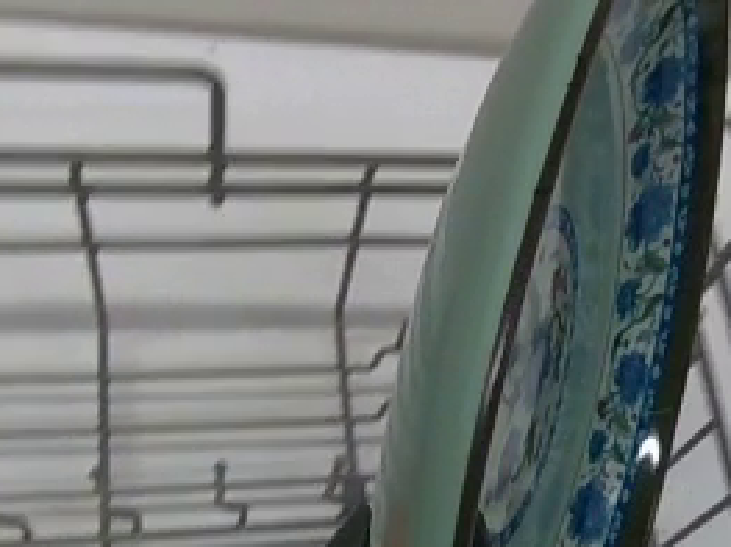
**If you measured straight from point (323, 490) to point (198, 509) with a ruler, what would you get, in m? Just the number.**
0.058

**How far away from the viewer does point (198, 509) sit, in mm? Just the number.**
502

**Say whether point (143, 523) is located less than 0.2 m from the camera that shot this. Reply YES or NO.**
NO

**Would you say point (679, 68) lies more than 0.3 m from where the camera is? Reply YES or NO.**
NO

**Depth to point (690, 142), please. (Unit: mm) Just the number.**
206

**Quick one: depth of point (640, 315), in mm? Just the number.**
214

